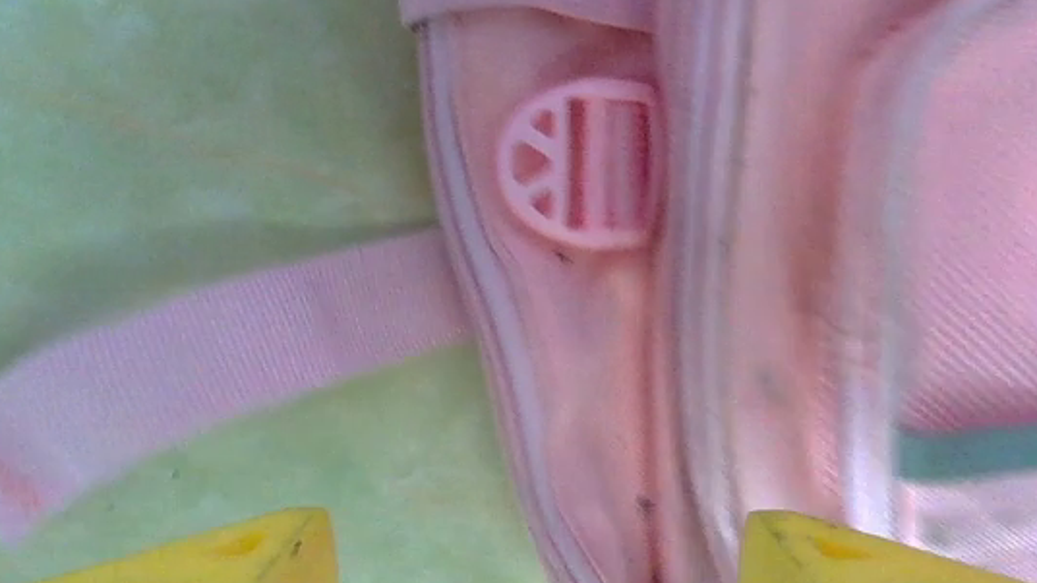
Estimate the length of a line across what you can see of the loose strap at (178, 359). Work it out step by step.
Real size ≈ 2.6 cm
Opposite edges: (155, 307), (208, 425)
Size in the image = √((208 - 155)² + (425 - 307)²) = 129 px
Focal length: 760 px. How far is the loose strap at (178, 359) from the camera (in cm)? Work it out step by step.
Distance = focal length · real size / size in the image = 760 · 2.6 / 129 = 15.3 cm
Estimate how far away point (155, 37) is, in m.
0.15
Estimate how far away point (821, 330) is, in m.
0.14
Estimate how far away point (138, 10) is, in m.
0.14
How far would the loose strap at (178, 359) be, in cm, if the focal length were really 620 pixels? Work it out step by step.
Distance = focal length · real size / size in the image = 620 · 2.6 / 129 = 12.5 cm
